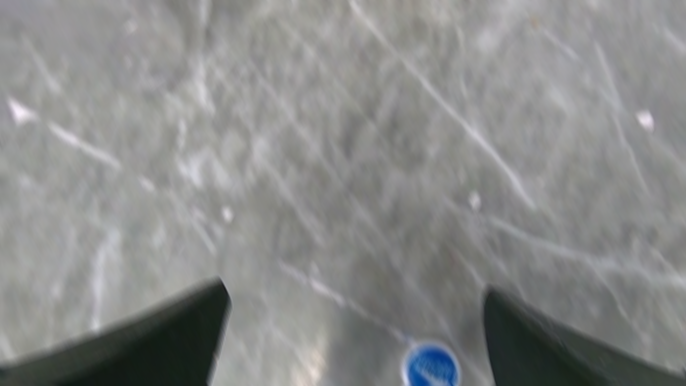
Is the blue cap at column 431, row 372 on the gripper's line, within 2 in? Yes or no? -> No.
